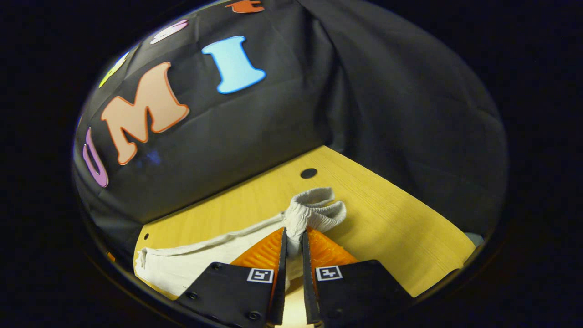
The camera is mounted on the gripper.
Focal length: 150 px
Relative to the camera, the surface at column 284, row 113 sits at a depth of 49 cm.
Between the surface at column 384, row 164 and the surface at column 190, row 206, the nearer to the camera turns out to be the surface at column 190, row 206.
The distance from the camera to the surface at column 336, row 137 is 67 cm.
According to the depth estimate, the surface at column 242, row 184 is 54 cm from the camera.
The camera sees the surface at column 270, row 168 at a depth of 58 cm.
